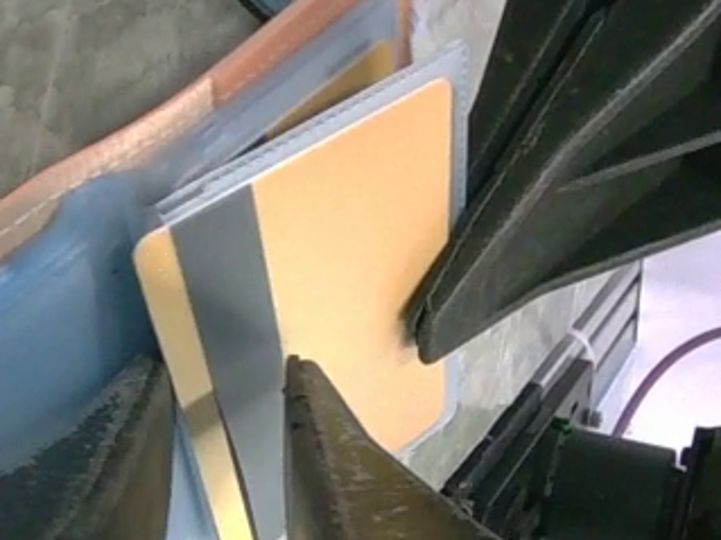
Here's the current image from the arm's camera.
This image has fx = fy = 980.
When you look at this photo, can you tell me which of the two, point (x=236, y=394) or point (x=575, y=421), is positioned farther away from the camera that took it? Answer in a sentence.
Answer: Between point (x=236, y=394) and point (x=575, y=421), the greater distance from the camera belongs to point (x=575, y=421).
I'd like to know how much farther point (x=539, y=331) is than point (x=430, y=292) from where the camera is. Answer in a sentence.
Answer: The depth gap between point (x=430, y=292) and the farther point (x=539, y=331) is 327 mm.
Could you estimate how far the gold card at pixel (x=358, y=231) is from the camera? Answer in a sentence.
Answer: The z-distance from the camera to the gold card at pixel (x=358, y=231) is 155 mm.
Quick one: depth of point (x=681, y=175)? Answer in a sentence.
Answer: In camera coordinates, point (x=681, y=175) has a depth of 201 mm.
Of the two, point (x=396, y=111) and point (x=606, y=326), which one is farther back? Answer in a sentence.
Answer: Between point (x=396, y=111) and point (x=606, y=326), the one lying at greater depth is point (x=606, y=326).
